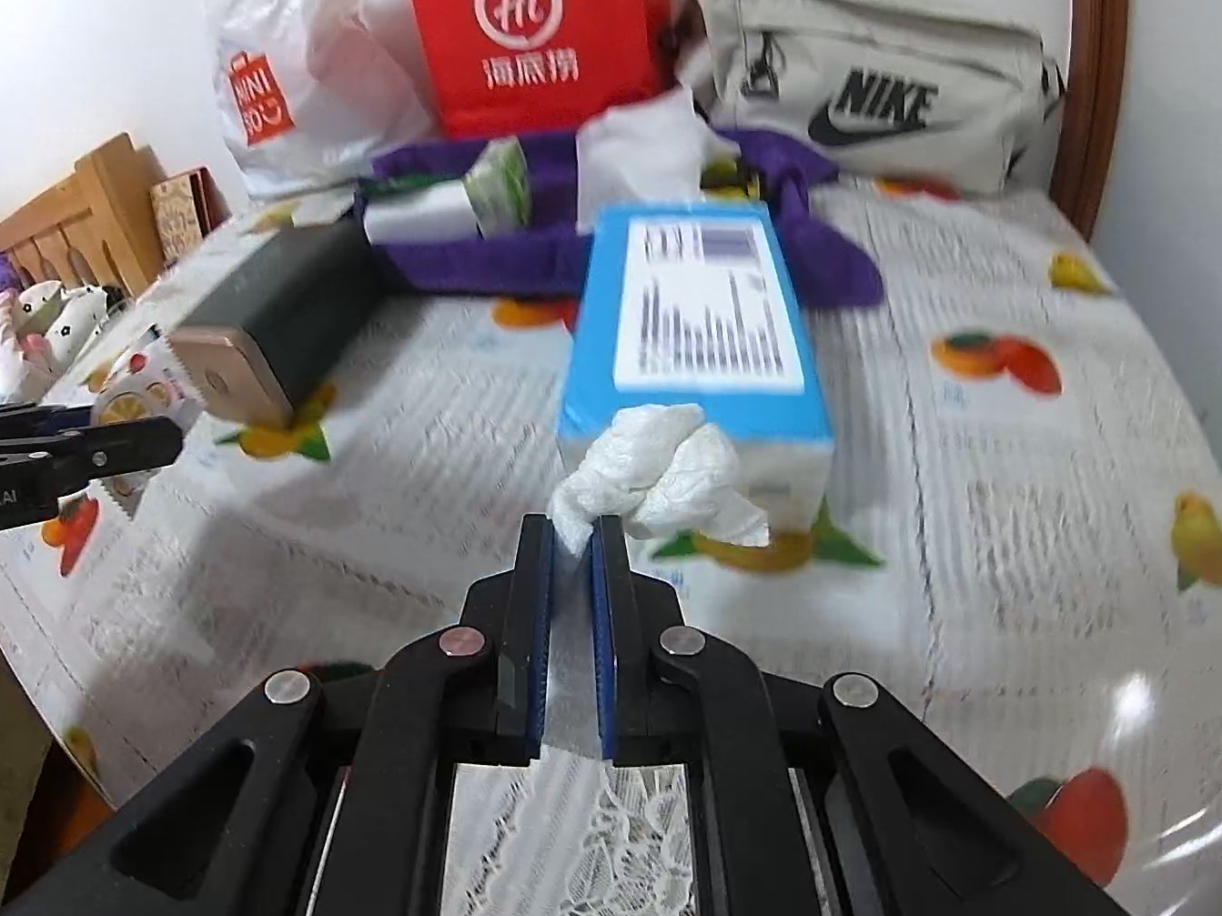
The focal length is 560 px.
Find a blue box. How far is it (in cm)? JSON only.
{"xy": [688, 314], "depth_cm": 20.4}
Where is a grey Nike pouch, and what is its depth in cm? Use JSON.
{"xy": [890, 87], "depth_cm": 35.9}
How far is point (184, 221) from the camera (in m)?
0.800
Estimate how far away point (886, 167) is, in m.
0.404
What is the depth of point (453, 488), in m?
0.234
